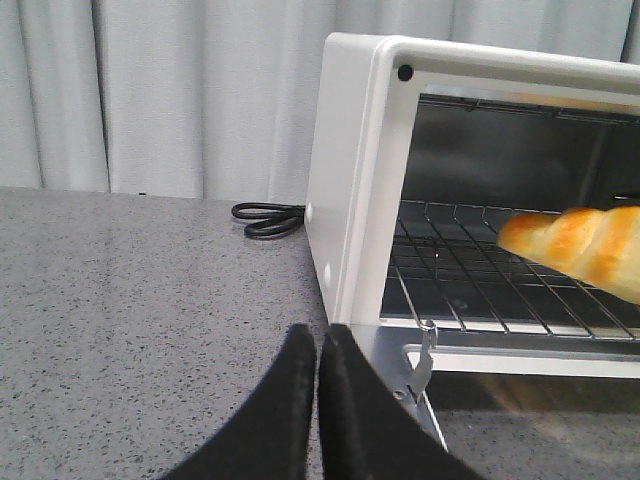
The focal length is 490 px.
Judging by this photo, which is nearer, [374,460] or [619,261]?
[374,460]

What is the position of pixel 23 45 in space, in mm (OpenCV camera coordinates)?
(-310, -182, 519)

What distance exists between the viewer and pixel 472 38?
59.5cm

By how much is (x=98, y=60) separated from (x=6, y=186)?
0.183 m

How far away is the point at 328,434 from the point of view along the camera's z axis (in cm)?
8.1

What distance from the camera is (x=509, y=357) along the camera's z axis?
0.913ft

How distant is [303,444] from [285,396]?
0.042ft

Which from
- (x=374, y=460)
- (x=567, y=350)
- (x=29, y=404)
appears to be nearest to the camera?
(x=374, y=460)

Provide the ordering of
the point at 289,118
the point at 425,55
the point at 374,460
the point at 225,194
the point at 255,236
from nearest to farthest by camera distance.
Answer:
the point at 374,460 < the point at 425,55 < the point at 255,236 < the point at 289,118 < the point at 225,194

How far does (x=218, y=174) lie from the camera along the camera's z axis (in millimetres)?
607

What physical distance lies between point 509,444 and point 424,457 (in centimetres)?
24.5

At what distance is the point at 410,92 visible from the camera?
24.4 centimetres

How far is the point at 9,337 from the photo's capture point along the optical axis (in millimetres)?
319

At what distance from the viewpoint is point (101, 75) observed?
1.774 ft

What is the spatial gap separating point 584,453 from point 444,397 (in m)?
0.078

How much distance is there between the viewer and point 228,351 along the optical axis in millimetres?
327

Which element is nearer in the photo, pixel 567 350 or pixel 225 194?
pixel 567 350

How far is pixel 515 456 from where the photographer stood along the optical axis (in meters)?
0.265

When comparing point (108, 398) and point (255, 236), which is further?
point (255, 236)

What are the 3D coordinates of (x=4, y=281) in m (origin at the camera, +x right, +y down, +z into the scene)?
(-0.242, 0.047, 0.381)

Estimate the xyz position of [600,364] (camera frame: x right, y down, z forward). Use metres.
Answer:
(0.159, 0.082, 0.283)

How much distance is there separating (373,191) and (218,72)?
37.1 centimetres

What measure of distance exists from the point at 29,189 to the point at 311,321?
15.58 inches
